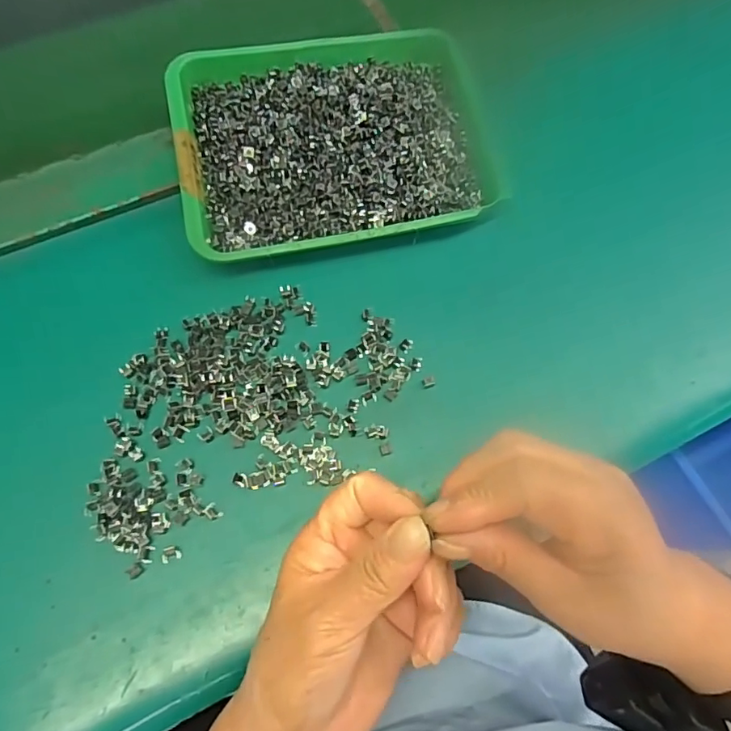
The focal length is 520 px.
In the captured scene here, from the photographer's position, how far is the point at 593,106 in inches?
31.46

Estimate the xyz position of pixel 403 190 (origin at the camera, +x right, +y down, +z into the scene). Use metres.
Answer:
(0.026, -0.118, 0.349)

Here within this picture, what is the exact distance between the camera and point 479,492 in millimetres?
195

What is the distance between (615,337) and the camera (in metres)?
0.860

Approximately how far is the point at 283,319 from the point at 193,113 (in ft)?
0.559

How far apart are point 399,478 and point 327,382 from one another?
71 millimetres

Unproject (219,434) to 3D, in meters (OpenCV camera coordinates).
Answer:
(-0.085, 0.040, 0.300)

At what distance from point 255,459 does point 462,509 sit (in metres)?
0.138

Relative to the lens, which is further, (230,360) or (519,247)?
(519,247)

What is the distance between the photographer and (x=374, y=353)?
0.321 metres

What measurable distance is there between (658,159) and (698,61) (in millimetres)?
123

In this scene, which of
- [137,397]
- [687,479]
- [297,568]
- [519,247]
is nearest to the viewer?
[297,568]

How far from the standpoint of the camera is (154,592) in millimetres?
270

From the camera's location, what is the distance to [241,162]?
0.346 meters

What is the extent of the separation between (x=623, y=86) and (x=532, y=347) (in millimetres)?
430

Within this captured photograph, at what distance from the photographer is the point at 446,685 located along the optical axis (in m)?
0.383

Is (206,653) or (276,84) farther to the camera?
(276,84)

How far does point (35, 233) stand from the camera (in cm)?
34.4

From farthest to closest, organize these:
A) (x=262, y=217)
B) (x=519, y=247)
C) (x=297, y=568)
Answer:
(x=519, y=247) > (x=262, y=217) > (x=297, y=568)

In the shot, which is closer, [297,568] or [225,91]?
[297,568]

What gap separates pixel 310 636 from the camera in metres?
0.202

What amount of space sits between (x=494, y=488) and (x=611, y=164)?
784 mm

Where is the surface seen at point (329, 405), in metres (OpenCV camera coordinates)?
(-0.021, 0.024, 0.308)
